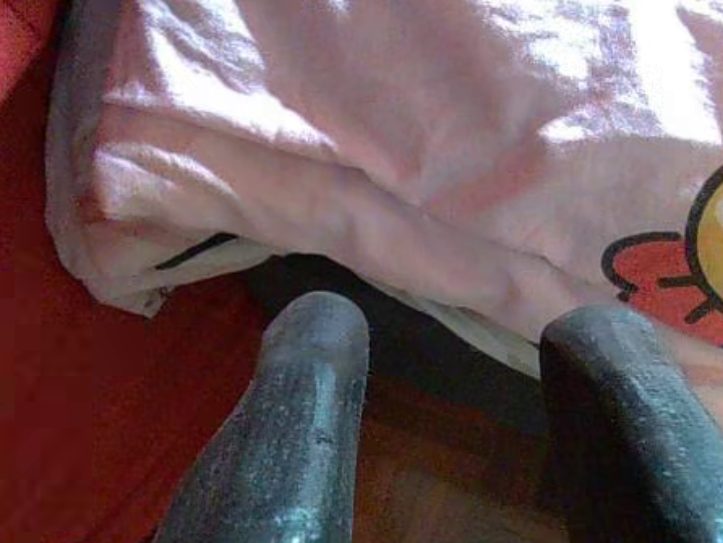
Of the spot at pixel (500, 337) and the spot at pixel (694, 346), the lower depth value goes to the spot at pixel (694, 346).
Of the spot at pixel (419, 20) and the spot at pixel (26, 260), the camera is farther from the spot at pixel (26, 260).
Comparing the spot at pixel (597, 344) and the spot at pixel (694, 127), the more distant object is the spot at pixel (694, 127).
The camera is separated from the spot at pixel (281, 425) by 7cm.
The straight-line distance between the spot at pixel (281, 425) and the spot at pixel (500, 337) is 32cm.
